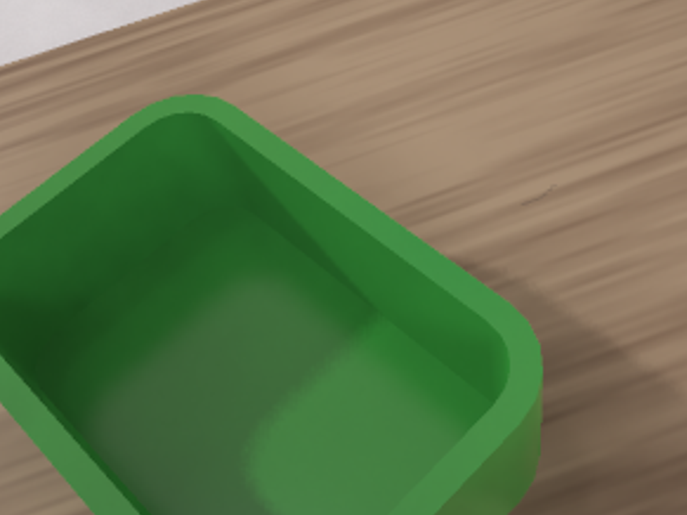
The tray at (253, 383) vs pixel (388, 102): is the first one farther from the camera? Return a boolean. False
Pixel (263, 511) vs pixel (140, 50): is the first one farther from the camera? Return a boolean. False
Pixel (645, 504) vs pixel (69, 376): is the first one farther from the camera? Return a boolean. False
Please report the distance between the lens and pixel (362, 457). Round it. 7 inches.
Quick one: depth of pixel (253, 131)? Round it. 7 inches.
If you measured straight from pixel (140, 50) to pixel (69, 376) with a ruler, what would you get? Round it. 4 inches.
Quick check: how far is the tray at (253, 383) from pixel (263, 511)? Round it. 1 inch.
